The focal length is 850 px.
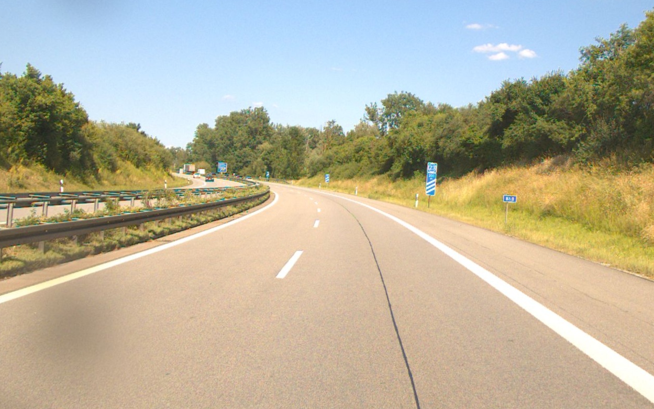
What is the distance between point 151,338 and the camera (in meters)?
8.86

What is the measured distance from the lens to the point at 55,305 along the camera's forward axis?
1129 cm

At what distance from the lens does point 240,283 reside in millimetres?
13828

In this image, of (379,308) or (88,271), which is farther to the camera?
(88,271)

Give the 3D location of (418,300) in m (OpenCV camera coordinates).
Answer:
(1.24, 1.25, 11.49)

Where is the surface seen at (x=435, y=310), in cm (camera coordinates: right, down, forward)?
(137, 127, 1061)

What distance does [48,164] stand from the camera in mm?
73631

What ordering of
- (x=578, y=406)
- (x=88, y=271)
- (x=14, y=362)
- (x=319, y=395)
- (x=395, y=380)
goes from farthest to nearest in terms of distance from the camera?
(x=88, y=271) > (x=14, y=362) > (x=395, y=380) > (x=319, y=395) > (x=578, y=406)

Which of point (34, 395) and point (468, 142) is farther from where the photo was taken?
point (468, 142)

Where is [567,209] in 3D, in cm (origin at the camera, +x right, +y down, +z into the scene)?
(1041, 19, 3608)

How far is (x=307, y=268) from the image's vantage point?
16122 millimetres

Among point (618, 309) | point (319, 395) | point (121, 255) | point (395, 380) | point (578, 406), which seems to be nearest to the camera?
point (578, 406)

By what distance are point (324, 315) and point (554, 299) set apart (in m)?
3.35

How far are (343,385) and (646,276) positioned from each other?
30.9 feet

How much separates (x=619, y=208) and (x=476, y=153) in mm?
42835

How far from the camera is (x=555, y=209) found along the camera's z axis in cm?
3792

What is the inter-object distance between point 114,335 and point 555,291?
647cm

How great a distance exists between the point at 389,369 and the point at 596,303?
4.89m

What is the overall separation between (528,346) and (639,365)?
1.15m

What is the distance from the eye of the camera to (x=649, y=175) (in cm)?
3007

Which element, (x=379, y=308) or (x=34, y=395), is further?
(x=379, y=308)

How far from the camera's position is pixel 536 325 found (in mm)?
9337

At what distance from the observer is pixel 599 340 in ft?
27.5
